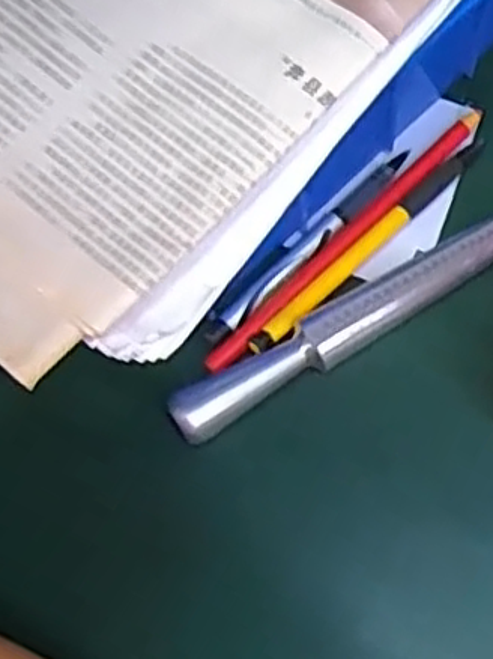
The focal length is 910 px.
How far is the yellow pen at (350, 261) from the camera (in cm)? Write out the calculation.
Edge pixels: (250, 353), (480, 141)
Actual span across the view ≈ 13.5 cm
Span in pixels = √((480 − 250)² + (353 − 141)²) = 313 px
Distance from the camera = focal length × actual span / span in pixels = 910 × 13.5 / 313 = 39.2 cm
